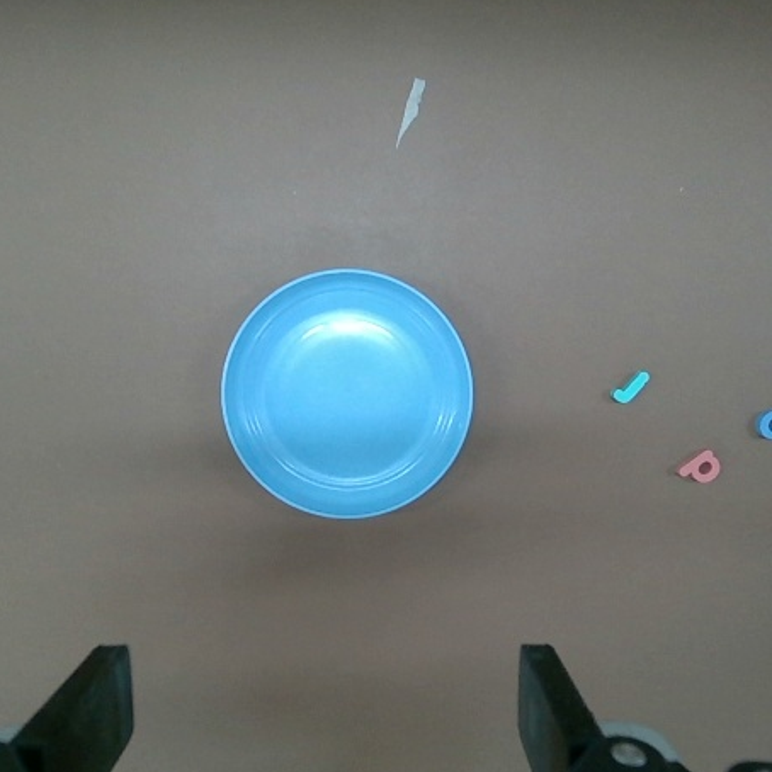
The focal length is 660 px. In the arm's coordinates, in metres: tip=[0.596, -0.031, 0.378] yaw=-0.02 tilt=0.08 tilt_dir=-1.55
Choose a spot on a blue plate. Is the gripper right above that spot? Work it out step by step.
Blue plate: at (347, 390)
Spot straight below the gripper: (355, 409)
Gap right in the image: about -0.005 m
Gap up in the image: about 0.016 m
Image right, in the arm's axes = (cos(yaw), sin(yaw)) = (cos(-0.02), sin(-0.02)) = (1.000, -0.020)
Image up, in the arm's axes = (-sin(yaw), cos(yaw)) = (0.020, 1.000)
Move = gap right * image right + gap up * image up = -0.005 * (1.000, -0.020) + 0.016 * (0.020, 1.000) = (-0.005, 0.016) m
Target = tip + move = (0.596, -0.031) + (-0.005, 0.016) = (0.591, -0.015) m
Distance to move = sqrt((-0.005)^2 + 0.016^2) = 0.017 m
Lined up (within 0.02 m)? 0.017 < 0.02, so yes
